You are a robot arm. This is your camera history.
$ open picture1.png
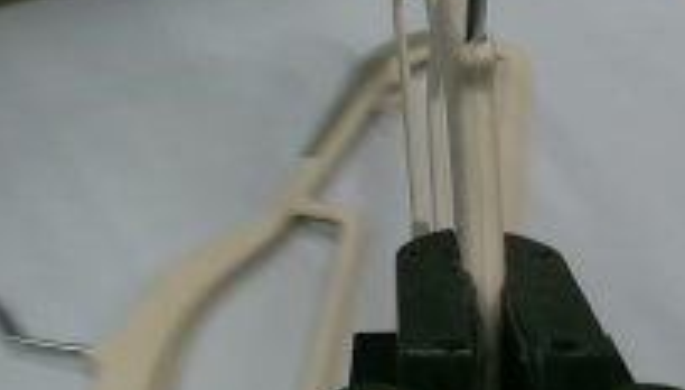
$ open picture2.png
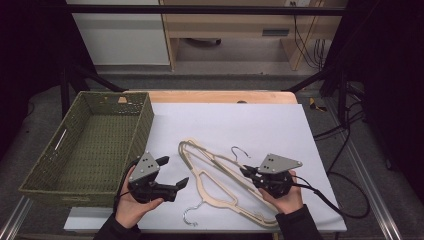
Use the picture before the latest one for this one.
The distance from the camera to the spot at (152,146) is 12 inches.
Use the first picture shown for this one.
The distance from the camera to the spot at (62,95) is 13 inches.
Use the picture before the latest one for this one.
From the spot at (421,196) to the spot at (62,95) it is 6 inches.
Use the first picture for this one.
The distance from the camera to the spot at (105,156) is 12 inches.
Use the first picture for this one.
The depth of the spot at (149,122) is 13 inches.
